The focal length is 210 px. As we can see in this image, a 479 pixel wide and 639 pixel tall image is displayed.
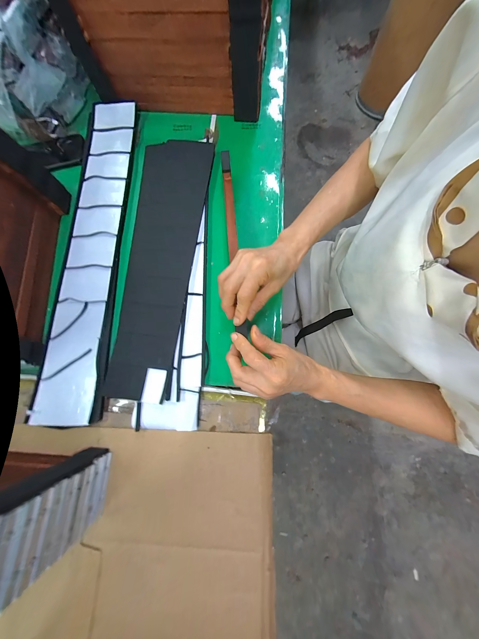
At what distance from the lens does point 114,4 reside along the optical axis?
33.5 centimetres

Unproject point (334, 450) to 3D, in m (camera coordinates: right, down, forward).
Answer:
(0.405, 0.562, 0.900)

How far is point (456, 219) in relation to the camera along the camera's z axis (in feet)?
0.514

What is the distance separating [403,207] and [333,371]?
0.184 meters

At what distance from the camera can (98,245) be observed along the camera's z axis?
1.254 feet

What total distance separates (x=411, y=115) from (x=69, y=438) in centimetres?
55.6

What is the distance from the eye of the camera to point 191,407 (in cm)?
31.7

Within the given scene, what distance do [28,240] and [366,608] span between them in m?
1.497

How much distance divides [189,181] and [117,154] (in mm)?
190

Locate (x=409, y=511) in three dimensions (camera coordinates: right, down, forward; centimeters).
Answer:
(67.6, 76.5, 83.6)

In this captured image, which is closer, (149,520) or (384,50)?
(149,520)

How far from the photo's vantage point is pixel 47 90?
1.397 feet

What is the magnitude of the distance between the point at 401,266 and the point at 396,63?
5.949 ft

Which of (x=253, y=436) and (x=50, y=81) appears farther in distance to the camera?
(x=50, y=81)

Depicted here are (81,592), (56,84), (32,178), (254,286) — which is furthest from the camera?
(56,84)

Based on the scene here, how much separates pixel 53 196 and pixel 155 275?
0.889ft

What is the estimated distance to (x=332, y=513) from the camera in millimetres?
827

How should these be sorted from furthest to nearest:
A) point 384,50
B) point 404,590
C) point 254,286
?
point 384,50
point 404,590
point 254,286

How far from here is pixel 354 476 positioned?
2.844 feet

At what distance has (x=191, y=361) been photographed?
332 mm

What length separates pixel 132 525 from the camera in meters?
0.282

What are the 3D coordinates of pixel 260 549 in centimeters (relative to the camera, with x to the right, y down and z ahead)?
(2.7, 29.7, 27.1)

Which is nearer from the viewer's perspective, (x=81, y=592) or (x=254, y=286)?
(x=254, y=286)
